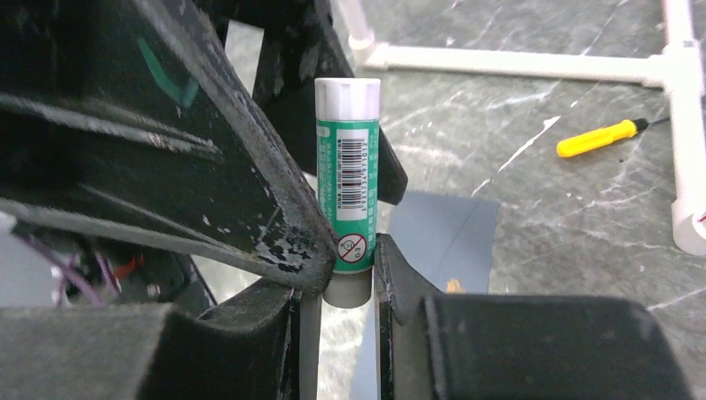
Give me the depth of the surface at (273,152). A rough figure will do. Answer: The depth is 0.08 m.
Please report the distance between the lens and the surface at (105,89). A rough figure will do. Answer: I'd say 0.08 m.
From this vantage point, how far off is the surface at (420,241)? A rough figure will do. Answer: I'd say 0.41 m.
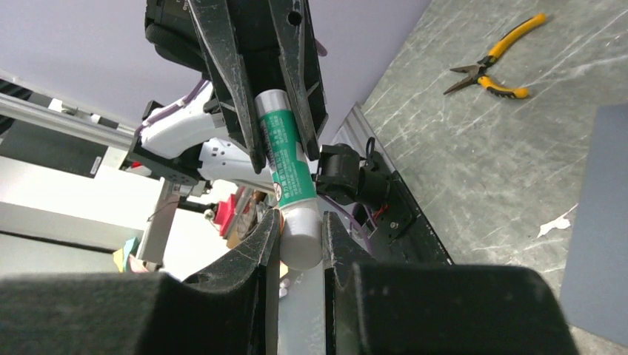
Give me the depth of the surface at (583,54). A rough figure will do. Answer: The depth is 0.36 m.
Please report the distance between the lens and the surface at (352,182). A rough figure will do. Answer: I'd say 0.51 m.
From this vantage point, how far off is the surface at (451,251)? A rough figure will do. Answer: I'd say 0.44 m.
